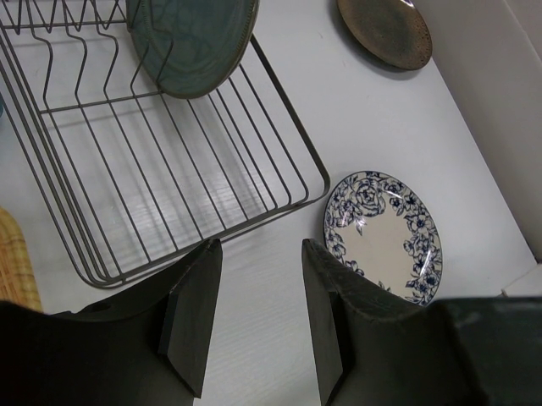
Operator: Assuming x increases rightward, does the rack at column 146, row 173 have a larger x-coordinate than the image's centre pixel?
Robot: no
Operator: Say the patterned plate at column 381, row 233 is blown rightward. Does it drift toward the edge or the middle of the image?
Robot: the edge
